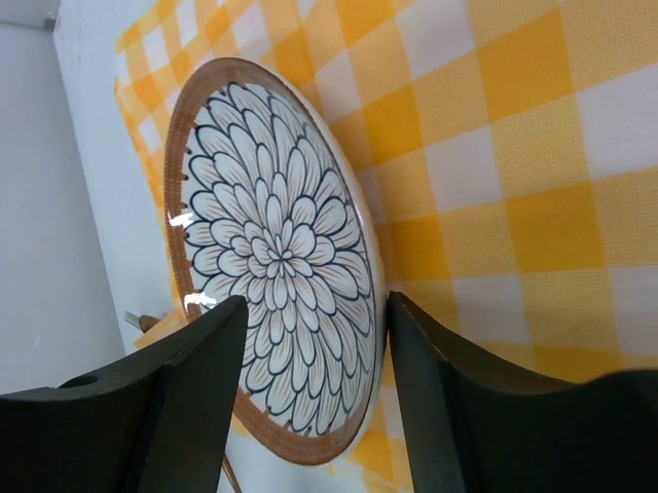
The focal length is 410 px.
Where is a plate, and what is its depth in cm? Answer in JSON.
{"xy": [270, 225], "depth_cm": 23.1}
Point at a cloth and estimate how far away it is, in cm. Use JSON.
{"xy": [495, 123], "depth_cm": 13.1}
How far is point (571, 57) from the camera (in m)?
0.112
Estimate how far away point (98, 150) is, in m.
0.523
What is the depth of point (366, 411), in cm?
15.9
